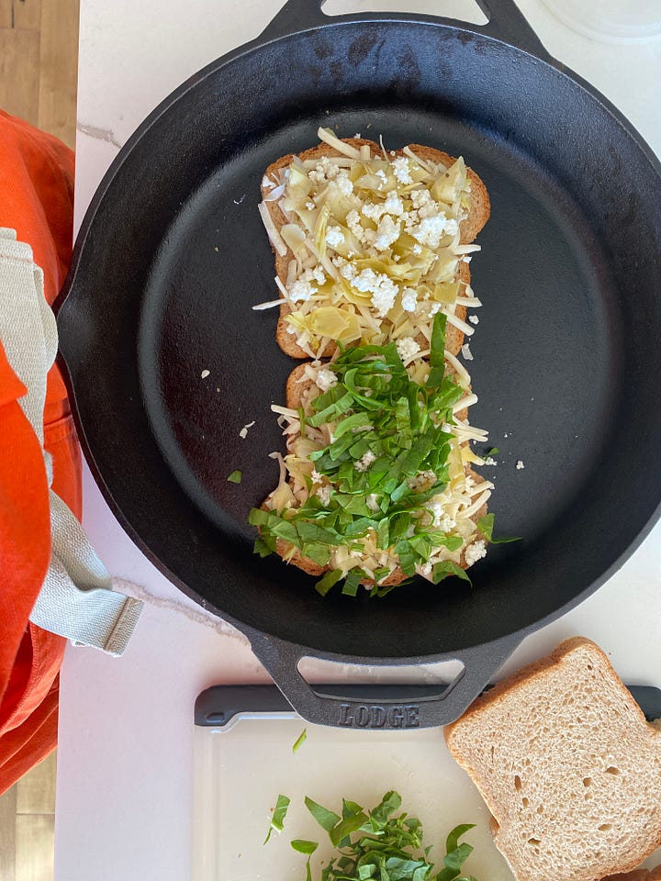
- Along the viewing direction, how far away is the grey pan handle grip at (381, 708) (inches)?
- 19in
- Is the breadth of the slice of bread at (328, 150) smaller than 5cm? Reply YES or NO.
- NO
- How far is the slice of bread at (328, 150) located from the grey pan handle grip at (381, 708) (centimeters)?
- 28cm
